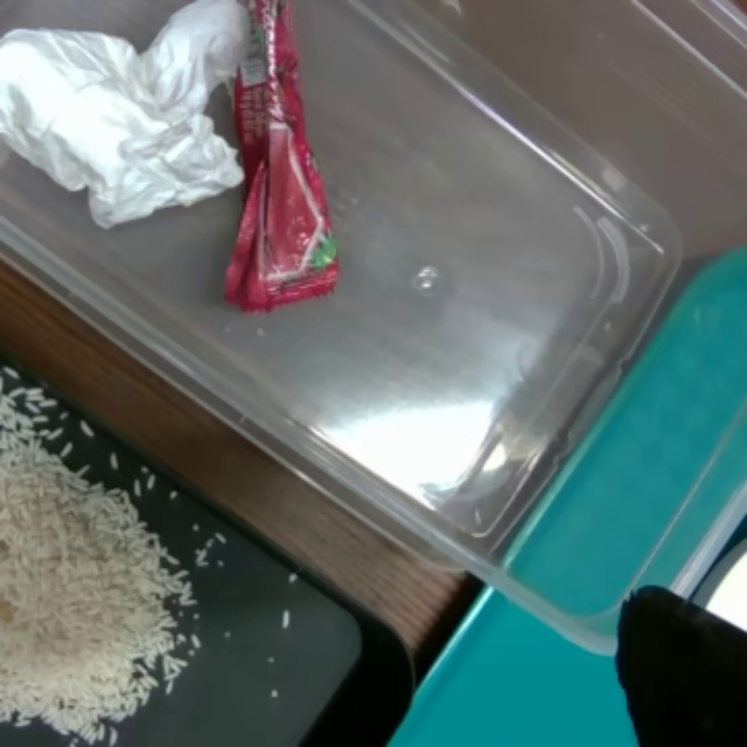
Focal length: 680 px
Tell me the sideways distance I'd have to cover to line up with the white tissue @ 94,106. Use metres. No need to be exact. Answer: Around 0.07 metres left.
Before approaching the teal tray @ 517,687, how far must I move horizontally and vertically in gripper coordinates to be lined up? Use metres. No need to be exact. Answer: Shift 0.09 metres right and 0.18 metres down.
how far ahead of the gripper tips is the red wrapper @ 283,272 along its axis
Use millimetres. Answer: About 169 millimetres.
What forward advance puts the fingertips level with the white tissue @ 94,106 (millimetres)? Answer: Around 165 millimetres to go.
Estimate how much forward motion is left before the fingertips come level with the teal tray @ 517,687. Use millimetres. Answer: Something like 130 millimetres.
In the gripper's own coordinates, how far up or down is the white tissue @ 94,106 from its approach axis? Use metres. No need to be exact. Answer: Move 0.05 metres up.
